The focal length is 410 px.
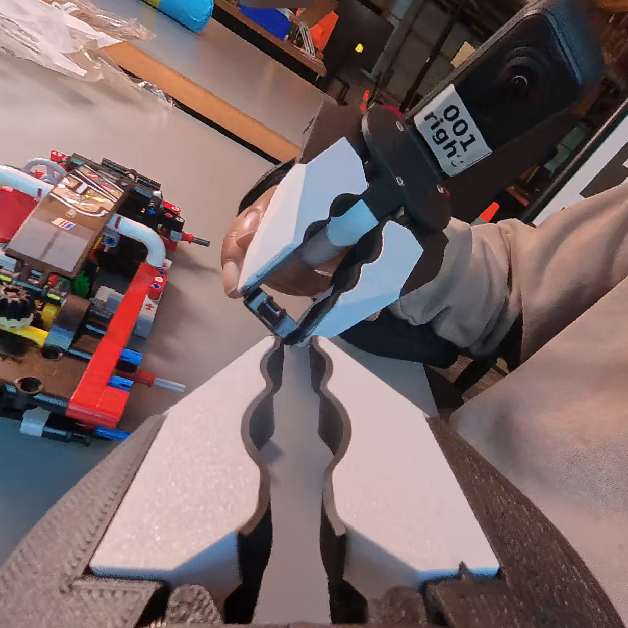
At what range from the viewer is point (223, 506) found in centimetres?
6.9

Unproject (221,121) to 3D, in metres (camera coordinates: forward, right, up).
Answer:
(0.638, -0.137, 0.269)

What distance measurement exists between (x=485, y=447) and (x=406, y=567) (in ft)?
0.798

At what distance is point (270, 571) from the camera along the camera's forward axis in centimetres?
15.9

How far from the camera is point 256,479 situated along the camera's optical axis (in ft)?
0.246

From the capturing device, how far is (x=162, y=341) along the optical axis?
23.8 centimetres

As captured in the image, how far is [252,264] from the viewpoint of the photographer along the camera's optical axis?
0.498 ft

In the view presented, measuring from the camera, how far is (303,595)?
157mm

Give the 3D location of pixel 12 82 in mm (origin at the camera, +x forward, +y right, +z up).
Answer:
(411, -283, 211)

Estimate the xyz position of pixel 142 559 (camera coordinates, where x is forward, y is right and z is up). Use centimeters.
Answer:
(5.9, -2.7, -3.9)

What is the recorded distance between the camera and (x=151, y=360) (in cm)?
22.1

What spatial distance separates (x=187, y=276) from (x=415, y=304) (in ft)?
0.613

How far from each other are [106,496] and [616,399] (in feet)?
0.901

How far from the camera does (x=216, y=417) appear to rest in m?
0.092

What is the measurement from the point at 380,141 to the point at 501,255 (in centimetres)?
21.1

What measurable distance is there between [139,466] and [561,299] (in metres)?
0.361

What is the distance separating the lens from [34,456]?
0.149 metres
